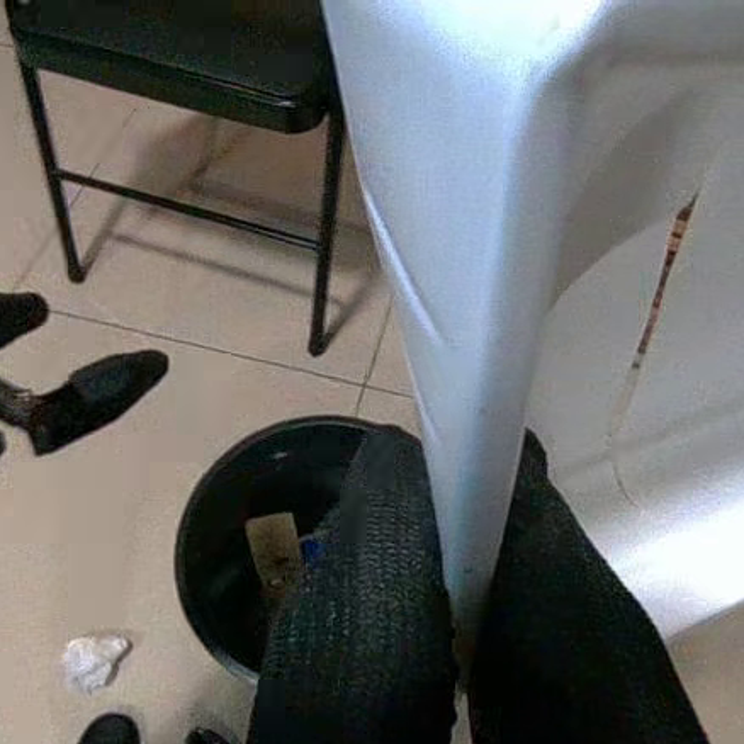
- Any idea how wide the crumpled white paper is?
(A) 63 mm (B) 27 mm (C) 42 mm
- A
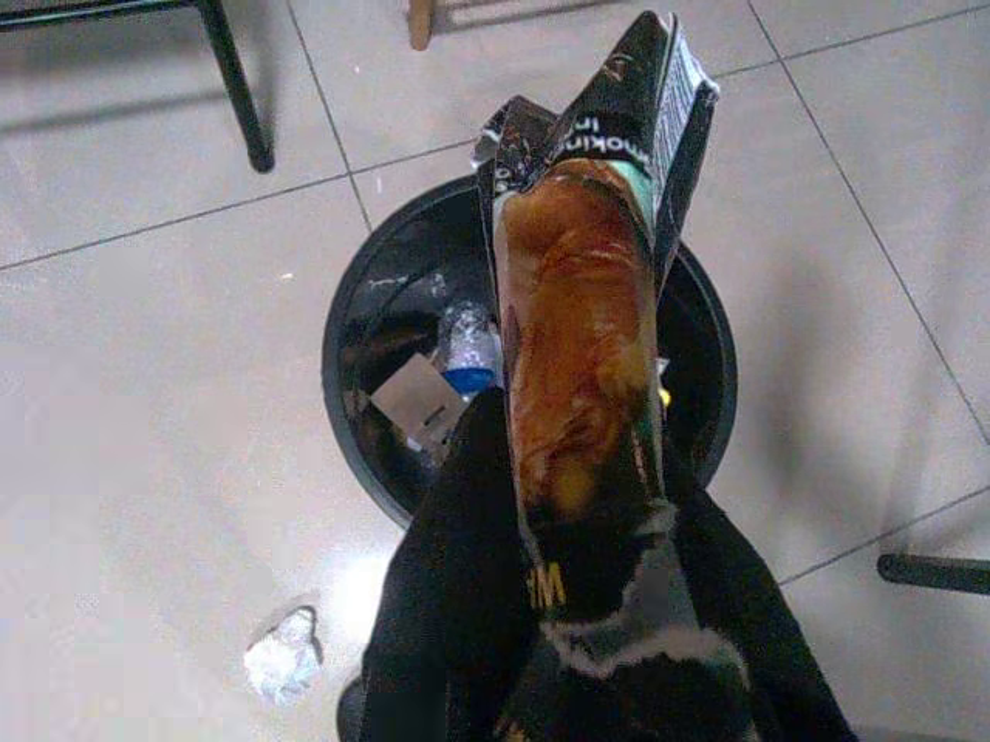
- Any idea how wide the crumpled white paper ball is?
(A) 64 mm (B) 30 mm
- A
